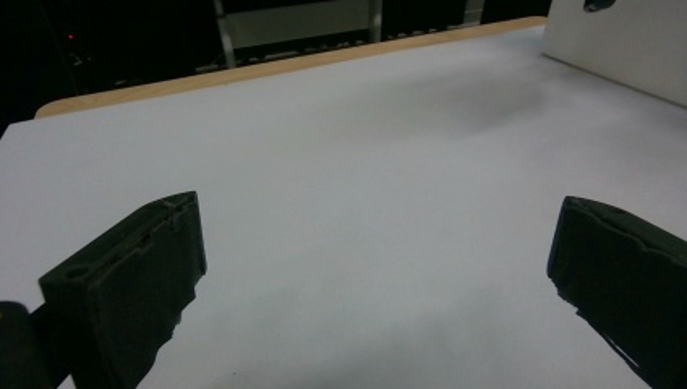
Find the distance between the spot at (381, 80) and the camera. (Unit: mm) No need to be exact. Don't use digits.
three hundred eighty-seven millimetres
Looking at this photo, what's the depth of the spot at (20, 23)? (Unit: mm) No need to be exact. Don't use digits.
one thousand millimetres
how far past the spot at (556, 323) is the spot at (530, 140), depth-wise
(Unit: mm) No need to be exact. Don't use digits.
one hundred twenty-three millimetres
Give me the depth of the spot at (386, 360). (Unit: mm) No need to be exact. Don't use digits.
one hundred fifty-four millimetres
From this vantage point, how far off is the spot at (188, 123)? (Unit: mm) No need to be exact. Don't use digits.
three hundred fifteen millimetres
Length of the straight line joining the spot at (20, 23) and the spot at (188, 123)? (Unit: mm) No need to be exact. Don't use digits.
one thousand one hundred twenty-three millimetres
